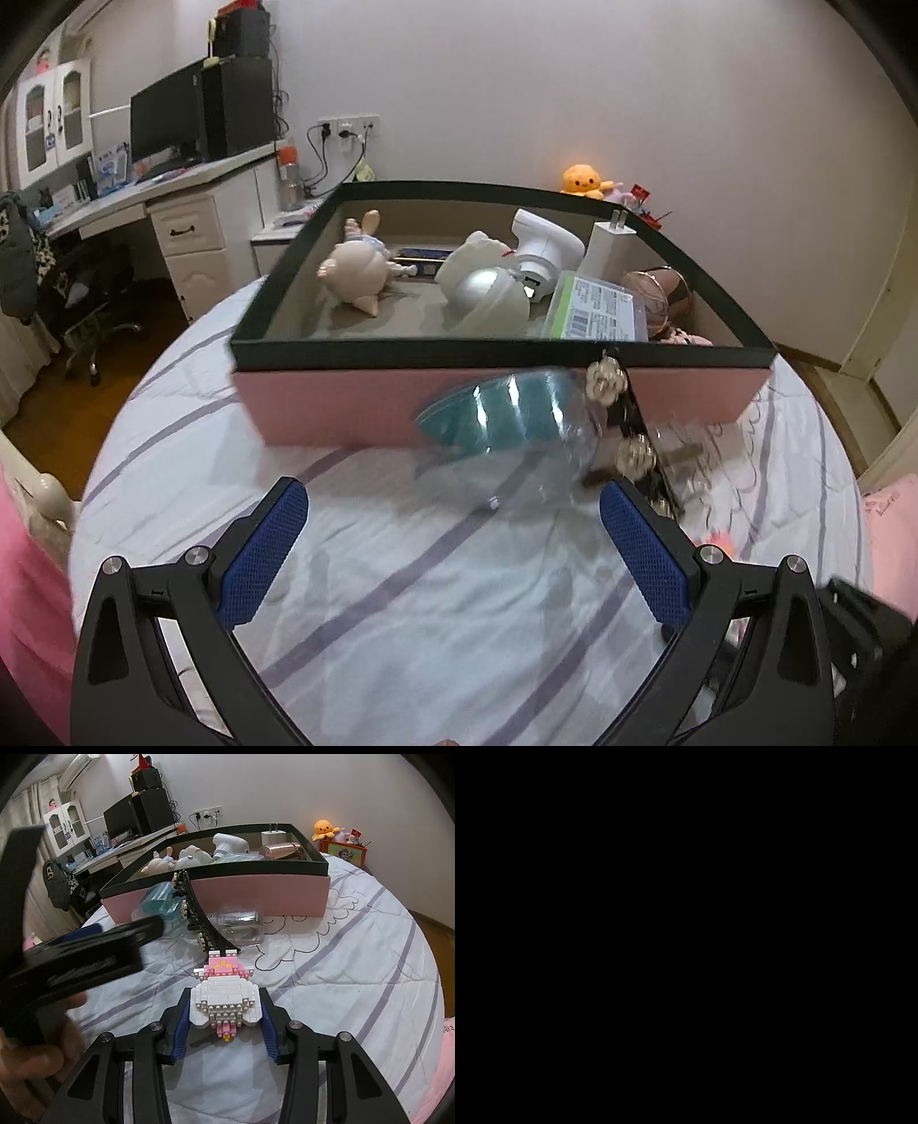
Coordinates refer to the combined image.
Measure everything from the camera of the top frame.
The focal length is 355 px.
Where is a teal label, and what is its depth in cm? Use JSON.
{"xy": [505, 414], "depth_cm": 12.1}
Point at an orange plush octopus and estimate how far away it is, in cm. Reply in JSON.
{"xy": [583, 181], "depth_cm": 100.1}
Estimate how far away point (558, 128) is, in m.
1.013
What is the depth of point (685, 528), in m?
0.127
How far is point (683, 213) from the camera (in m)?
1.151
